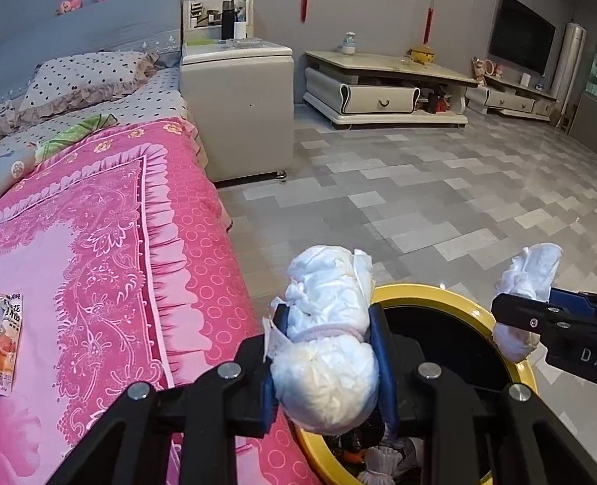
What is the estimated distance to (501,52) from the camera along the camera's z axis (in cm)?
252.3

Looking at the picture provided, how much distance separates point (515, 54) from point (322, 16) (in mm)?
2691

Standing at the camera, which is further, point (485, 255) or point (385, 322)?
point (485, 255)

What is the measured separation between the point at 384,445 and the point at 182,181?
0.513m

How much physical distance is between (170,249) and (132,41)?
5.769ft

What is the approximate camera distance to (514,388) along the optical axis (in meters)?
0.061

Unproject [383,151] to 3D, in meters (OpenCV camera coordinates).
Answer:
(0.499, -0.541, 1.708)

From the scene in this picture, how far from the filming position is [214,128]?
1.139 meters

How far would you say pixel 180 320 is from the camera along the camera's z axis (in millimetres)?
265

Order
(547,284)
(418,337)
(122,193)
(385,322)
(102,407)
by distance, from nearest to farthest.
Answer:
(385,322) < (547,284) < (102,407) < (418,337) < (122,193)

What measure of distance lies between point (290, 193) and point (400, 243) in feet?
1.725

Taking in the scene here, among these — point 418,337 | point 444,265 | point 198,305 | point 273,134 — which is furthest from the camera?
point 273,134

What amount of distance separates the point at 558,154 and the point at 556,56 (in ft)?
7.358

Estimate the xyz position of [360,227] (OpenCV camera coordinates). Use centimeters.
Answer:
(24.3, -6.0, 117.5)

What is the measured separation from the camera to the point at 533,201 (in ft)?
4.636

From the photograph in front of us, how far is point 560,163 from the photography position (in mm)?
1990

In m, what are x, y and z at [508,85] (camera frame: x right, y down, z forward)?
(2.412, -1.851, 2.590)

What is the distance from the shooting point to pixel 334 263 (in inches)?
4.86

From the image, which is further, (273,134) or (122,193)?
(273,134)

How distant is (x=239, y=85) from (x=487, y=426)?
4.039ft

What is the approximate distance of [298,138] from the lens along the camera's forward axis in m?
1.795

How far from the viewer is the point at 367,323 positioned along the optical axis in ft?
0.348

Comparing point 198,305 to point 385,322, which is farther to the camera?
point 198,305
